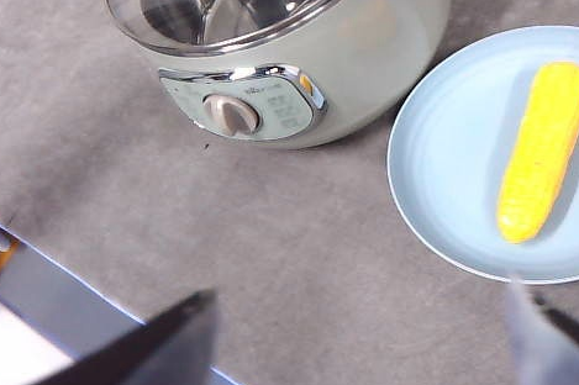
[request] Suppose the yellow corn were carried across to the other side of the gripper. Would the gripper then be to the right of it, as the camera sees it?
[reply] Yes
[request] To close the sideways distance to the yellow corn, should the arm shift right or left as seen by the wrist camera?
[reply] Right
